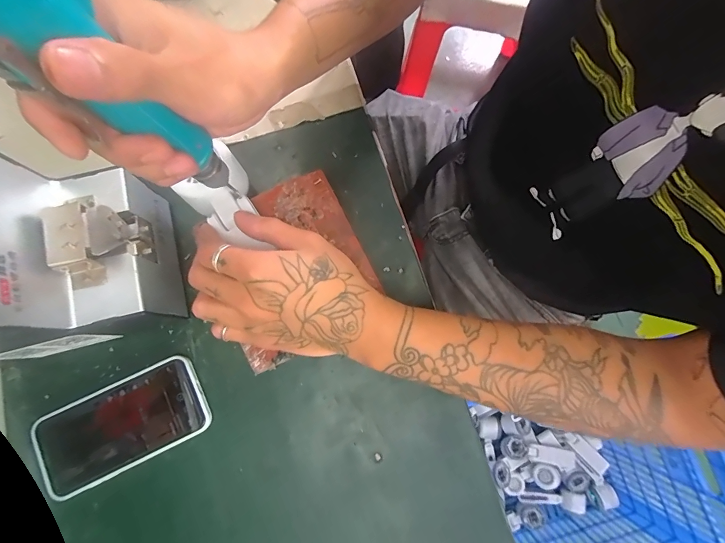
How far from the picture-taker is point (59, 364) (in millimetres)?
348

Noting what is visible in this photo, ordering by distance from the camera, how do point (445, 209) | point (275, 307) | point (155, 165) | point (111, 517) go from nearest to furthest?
1. point (155, 165)
2. point (275, 307)
3. point (111, 517)
4. point (445, 209)

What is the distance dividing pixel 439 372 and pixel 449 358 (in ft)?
0.044

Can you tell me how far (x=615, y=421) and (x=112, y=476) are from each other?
40.8 cm

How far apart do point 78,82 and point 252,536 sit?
35.8 cm

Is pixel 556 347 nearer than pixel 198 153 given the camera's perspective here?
No

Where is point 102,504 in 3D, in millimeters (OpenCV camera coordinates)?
(-227, 204, 322)

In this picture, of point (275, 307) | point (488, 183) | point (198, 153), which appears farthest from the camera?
point (488, 183)

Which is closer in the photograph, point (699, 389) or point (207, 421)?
point (699, 389)

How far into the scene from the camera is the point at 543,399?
266mm

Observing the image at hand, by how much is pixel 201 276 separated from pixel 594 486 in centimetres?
111.0

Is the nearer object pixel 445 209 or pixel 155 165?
pixel 155 165

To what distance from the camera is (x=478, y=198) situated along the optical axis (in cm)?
44.4

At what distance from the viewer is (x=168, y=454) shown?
0.329 m

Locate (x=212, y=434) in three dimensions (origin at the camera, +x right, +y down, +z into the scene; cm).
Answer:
(-13.7, 14.8, 33.7)

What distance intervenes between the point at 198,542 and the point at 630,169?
452 millimetres

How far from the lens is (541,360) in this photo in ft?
0.876

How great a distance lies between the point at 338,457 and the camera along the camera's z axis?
33.4 centimetres

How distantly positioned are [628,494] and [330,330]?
1059 mm

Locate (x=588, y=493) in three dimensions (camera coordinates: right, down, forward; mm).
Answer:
(575, 564, 937)

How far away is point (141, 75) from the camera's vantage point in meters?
0.160

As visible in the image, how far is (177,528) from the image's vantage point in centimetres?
32.5

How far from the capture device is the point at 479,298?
489mm
